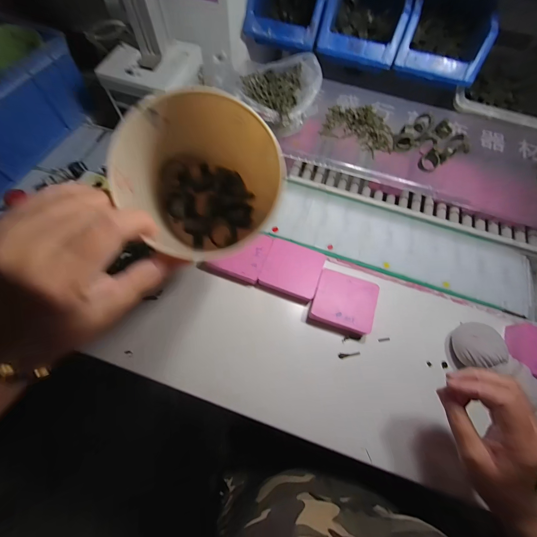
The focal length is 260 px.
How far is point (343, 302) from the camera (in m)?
0.38
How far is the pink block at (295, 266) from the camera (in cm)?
40.9
